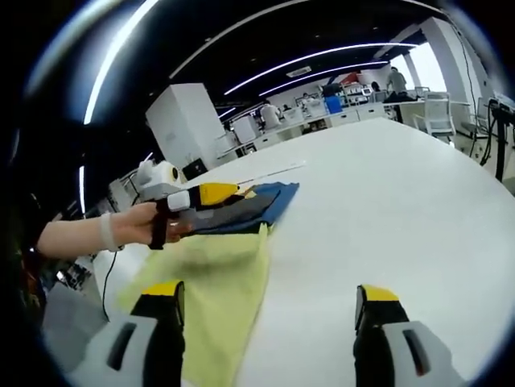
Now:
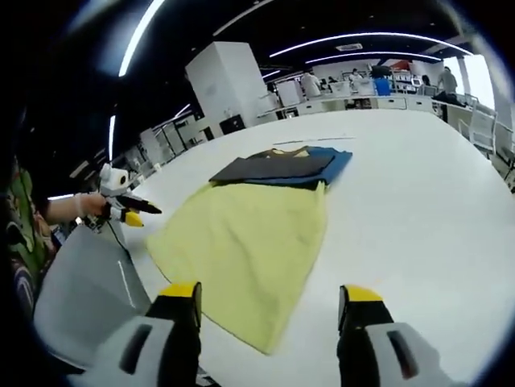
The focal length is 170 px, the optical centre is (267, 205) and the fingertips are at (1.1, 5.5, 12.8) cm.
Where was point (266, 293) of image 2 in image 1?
[216, 345]
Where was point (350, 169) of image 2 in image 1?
[297, 200]
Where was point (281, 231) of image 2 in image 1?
[225, 282]
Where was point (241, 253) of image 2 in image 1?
[194, 307]
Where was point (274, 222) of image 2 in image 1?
[220, 273]
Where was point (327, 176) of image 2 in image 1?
[270, 217]
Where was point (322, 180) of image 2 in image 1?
[263, 222]
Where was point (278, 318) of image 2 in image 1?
[229, 369]
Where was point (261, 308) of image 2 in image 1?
[214, 360]
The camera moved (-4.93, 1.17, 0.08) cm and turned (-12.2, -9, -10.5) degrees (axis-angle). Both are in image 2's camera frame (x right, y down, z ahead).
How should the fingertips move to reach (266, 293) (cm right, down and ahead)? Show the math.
Match in image 1: (216, 345)
Lens distortion: too large to triangulate
Depth by eye: about 15.0 cm
Right of the camera: about -0.1 cm
Down from the camera: about 8.5 cm
From the fingertips = (right, down, depth) - fingertips = (-0.1, 8.5, 15.0) - (1.1, 5.5, 12.8) = (-1.2, 3.0, 2.2) cm
Would the fingertips close on that exact spot? no
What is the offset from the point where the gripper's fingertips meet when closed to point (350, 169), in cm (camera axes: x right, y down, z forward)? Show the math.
Match in image 1: (297, 200)
Lens distortion: too large to triangulate
Depth by eye: about 28.7 cm
Right of the camera: about 15.5 cm
Down from the camera: about -6.6 cm
From the fingertips = (right, down, depth) - fingertips = (15.5, -6.6, 28.7) - (1.1, 5.5, 12.8) = (14.4, -12.1, 15.9) cm
Would the fingertips close on that exact spot? no
